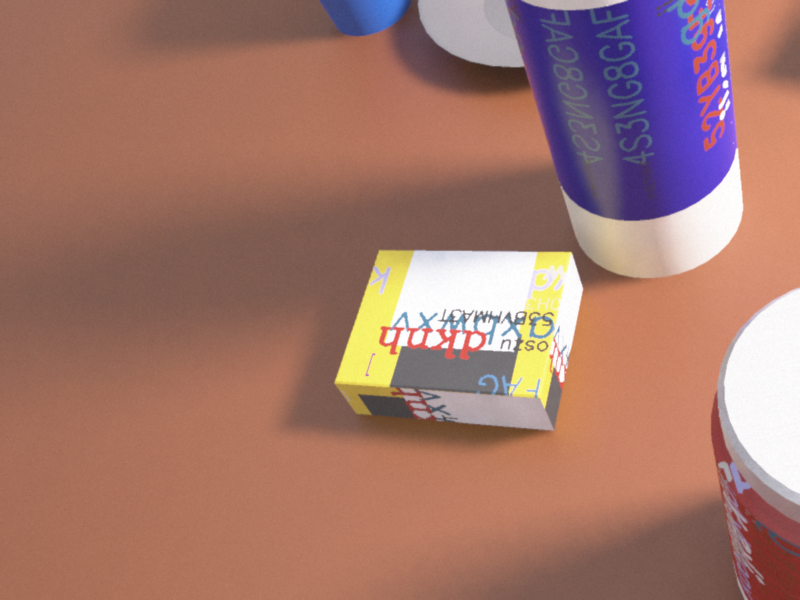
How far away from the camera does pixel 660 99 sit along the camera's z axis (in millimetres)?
358

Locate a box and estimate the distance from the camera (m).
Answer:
(463, 337), 0.419 m

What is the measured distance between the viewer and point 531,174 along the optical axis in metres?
0.500

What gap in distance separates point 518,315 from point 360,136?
0.187m

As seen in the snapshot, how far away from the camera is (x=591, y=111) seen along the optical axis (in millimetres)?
366

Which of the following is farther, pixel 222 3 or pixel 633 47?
pixel 222 3

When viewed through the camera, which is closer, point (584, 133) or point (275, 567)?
point (584, 133)

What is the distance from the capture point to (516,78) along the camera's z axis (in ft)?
1.787

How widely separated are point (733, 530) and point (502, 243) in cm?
21.2

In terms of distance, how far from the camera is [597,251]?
444 millimetres

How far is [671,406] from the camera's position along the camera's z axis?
1.317 feet

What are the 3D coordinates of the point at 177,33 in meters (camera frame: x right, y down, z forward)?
(-0.152, -0.182, 0.683)

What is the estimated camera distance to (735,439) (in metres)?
0.256

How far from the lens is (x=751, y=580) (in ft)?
1.017

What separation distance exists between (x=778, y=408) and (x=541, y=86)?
16.7 cm

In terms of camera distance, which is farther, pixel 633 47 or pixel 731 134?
pixel 731 134

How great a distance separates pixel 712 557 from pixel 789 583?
0.272 feet

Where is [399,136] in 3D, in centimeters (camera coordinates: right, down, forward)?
(0.0, -9.0, 54.8)
